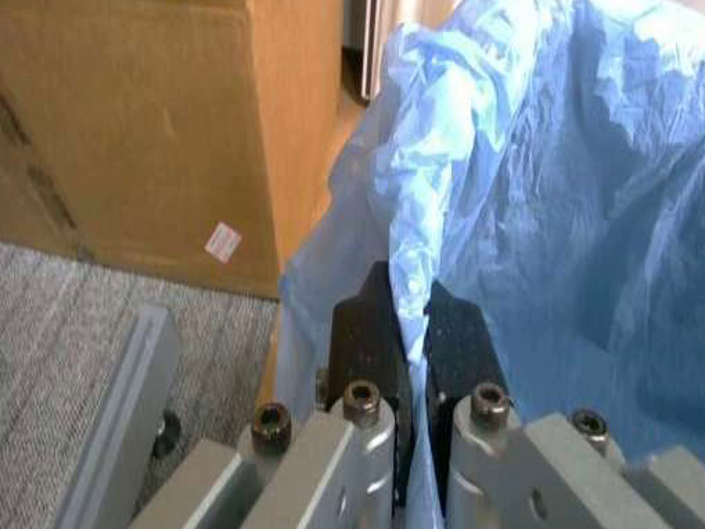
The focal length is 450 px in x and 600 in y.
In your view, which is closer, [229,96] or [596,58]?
[596,58]

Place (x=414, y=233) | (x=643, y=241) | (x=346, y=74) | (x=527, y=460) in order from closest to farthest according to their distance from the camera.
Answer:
(x=527, y=460), (x=414, y=233), (x=643, y=241), (x=346, y=74)

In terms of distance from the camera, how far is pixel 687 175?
0.565 ft

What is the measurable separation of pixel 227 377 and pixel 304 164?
0.210 metres

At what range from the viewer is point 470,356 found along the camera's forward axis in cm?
10.1

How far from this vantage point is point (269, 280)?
0.536 m

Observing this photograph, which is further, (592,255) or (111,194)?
(111,194)

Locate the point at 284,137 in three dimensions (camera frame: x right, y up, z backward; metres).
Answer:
(-0.069, 0.097, -0.467)

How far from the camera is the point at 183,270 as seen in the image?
55.3 centimetres

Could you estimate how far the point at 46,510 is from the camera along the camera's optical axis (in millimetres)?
441

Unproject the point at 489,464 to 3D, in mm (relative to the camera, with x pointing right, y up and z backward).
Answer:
(26, -28, -83)

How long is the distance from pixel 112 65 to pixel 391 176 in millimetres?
360

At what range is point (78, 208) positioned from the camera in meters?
0.511

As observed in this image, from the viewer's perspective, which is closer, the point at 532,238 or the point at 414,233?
the point at 414,233

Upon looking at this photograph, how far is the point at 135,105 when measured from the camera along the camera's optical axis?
41.1cm

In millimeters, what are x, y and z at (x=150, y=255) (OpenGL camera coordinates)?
(-243, 8, -546)

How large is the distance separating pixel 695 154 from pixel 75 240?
60.3 centimetres

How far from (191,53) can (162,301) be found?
0.892 feet

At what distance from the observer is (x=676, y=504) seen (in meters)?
0.066

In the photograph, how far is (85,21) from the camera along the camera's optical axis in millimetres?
367

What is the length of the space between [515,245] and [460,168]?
0.257ft

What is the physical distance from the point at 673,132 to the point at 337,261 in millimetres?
130

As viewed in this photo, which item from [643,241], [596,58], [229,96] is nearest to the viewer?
[596,58]
